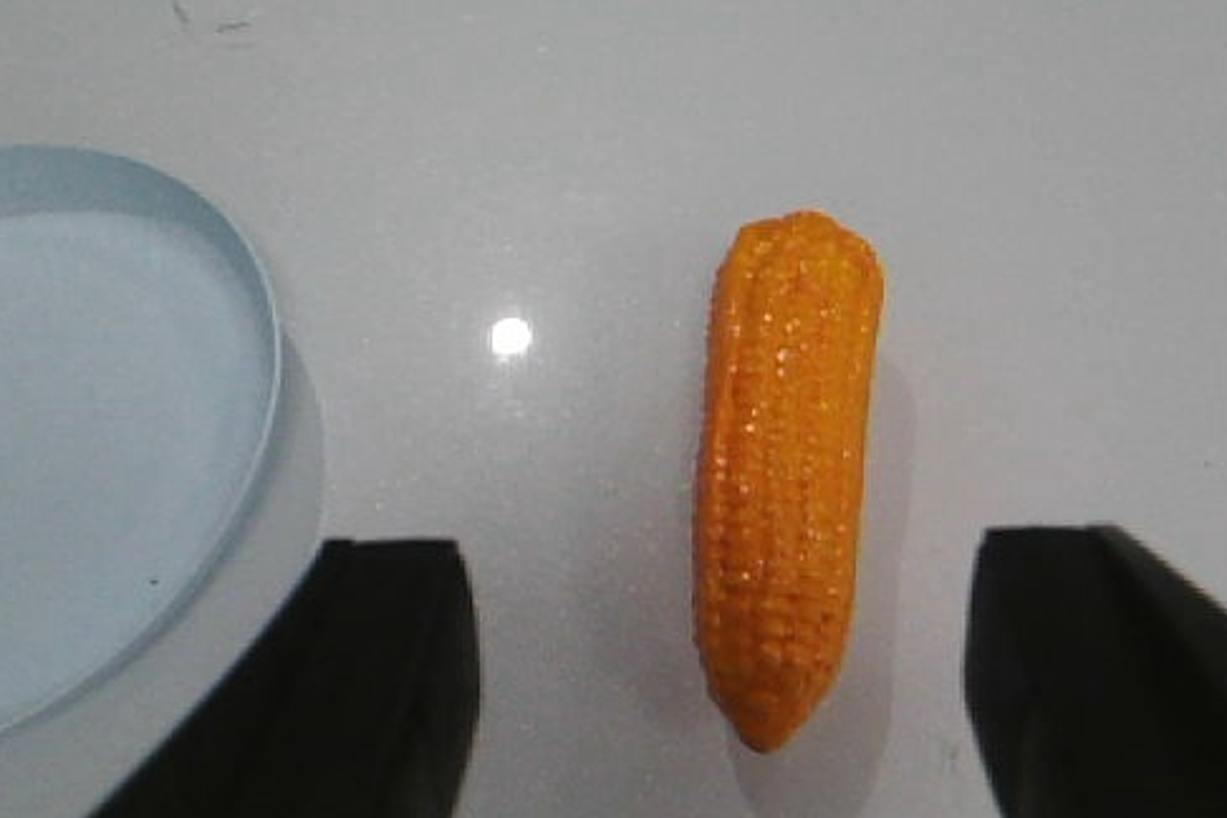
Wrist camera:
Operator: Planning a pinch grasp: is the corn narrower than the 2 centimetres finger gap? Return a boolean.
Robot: false
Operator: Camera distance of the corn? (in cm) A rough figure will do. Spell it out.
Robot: thirty-two centimetres
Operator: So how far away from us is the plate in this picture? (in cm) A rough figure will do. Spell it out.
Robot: thirty-seven centimetres
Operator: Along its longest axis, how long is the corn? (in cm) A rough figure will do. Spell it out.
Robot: thirteen centimetres
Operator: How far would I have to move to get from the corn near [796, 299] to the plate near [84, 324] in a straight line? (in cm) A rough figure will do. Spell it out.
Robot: twenty-one centimetres
